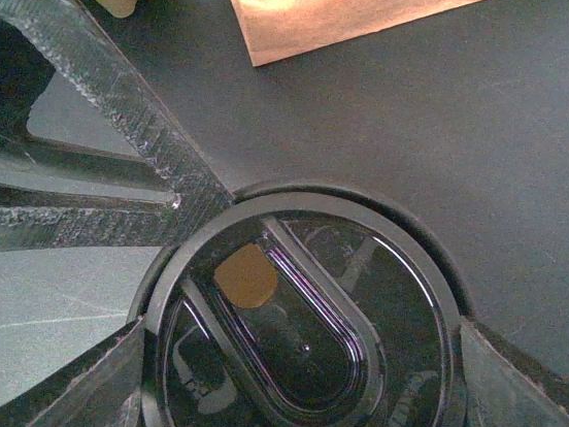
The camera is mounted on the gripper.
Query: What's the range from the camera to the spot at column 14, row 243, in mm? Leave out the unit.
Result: 80
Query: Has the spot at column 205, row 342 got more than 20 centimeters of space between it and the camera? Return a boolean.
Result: False
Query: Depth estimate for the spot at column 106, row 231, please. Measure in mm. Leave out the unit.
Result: 90
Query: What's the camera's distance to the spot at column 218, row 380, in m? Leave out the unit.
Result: 0.106
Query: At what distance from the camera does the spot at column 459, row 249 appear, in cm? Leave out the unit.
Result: 21.2
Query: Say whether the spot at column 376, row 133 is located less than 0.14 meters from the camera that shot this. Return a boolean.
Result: False
